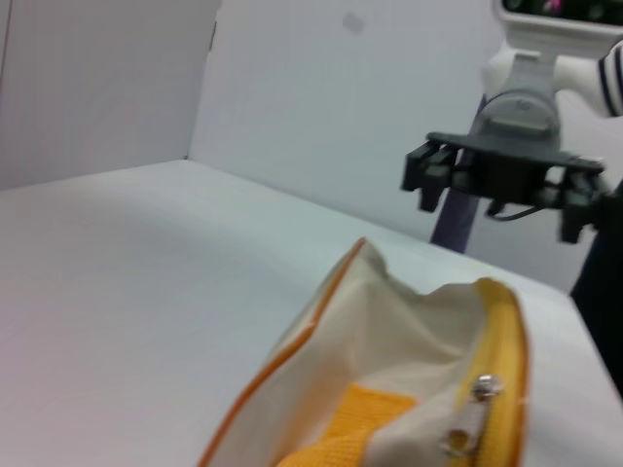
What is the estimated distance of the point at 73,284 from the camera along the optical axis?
471 mm

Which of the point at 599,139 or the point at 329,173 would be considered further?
the point at 599,139

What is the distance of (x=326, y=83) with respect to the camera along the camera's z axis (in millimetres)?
898

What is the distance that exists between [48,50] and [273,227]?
1.045 feet

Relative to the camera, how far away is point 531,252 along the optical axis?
5.297ft

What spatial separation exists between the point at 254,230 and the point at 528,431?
0.386 m

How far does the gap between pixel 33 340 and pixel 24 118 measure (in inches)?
11.72

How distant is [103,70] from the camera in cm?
69.5

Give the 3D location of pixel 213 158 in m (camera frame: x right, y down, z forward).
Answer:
(-0.149, -0.128, 0.968)

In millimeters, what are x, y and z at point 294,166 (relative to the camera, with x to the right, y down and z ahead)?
(-17, -110, 936)

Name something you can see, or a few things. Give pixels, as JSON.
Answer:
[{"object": "bag", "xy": [390, 320]}]

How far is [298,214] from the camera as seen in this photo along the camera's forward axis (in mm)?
841

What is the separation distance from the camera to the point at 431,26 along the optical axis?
84.7cm

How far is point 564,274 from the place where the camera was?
63.54 inches

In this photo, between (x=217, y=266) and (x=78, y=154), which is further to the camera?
(x=78, y=154)

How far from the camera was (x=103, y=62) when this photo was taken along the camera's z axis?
2.265 feet

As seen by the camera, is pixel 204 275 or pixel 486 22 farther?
pixel 486 22

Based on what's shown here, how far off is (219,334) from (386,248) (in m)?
0.389
